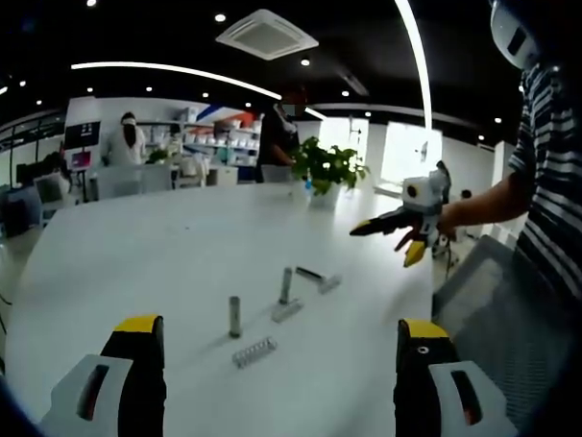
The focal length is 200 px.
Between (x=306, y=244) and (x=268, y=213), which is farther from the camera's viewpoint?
(x=268, y=213)

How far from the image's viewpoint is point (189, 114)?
419.2 centimetres

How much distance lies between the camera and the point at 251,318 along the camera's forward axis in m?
0.244

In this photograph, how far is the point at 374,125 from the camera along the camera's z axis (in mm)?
4475

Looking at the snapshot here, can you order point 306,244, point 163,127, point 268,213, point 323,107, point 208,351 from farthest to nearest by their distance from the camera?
1. point 323,107
2. point 163,127
3. point 268,213
4. point 306,244
5. point 208,351

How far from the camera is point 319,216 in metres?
0.799

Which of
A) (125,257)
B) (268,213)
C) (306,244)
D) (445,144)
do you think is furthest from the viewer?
(445,144)

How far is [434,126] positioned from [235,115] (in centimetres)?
510.4

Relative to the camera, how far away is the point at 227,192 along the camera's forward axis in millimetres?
1067

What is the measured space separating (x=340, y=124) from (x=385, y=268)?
5413 millimetres

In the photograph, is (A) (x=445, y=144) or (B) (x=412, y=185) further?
(A) (x=445, y=144)

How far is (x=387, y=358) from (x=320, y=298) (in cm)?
14.7

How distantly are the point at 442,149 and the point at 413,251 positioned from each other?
196.88 inches

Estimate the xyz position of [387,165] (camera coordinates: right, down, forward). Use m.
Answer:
(2.328, -1.286, 4.397)

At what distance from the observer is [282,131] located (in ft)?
4.671

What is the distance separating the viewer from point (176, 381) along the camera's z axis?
126 mm

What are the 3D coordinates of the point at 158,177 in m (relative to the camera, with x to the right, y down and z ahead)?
(-0.744, -0.242, 0.959)

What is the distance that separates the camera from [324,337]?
0.224 m

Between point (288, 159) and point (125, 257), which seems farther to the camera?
point (288, 159)

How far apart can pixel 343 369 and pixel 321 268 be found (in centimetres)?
23.4

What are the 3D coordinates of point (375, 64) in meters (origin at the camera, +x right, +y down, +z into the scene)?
(1.533, -2.755, 2.618)

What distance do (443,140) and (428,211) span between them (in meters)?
4.959

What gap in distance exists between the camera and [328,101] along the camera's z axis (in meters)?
4.517
